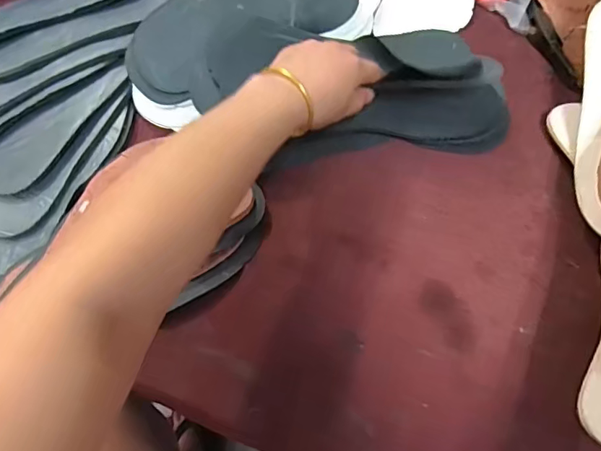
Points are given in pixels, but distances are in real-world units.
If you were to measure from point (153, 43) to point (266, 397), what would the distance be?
34.3 centimetres

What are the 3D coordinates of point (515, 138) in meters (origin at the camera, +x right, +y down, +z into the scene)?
(0.219, -0.090, 0.506)

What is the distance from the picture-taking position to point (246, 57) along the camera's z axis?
479mm

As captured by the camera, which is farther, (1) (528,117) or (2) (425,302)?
(1) (528,117)

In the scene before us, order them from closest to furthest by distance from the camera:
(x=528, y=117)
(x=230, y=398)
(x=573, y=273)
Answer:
(x=230, y=398), (x=573, y=273), (x=528, y=117)

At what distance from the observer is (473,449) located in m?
0.409

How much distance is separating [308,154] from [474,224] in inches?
6.88

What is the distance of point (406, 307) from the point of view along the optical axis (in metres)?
0.447

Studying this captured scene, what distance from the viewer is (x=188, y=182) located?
27.5cm

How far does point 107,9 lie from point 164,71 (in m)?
0.131

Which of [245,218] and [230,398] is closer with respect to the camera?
[230,398]

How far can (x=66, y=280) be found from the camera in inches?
8.44

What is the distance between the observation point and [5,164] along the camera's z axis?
18.14 inches

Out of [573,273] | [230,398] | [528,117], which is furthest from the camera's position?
[528,117]

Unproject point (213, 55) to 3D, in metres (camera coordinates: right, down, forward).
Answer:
(-0.084, -0.164, 0.470)

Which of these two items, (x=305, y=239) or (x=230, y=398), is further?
(x=305, y=239)

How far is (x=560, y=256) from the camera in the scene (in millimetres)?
462

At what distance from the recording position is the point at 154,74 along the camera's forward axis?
0.472m

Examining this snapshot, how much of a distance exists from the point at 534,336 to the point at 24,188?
0.480 m

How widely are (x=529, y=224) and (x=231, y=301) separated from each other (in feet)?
0.944

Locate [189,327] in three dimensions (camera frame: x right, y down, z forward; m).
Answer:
(-0.096, 0.086, 0.431)

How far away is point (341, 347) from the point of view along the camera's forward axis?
17.26 inches

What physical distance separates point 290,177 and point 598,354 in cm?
30.6
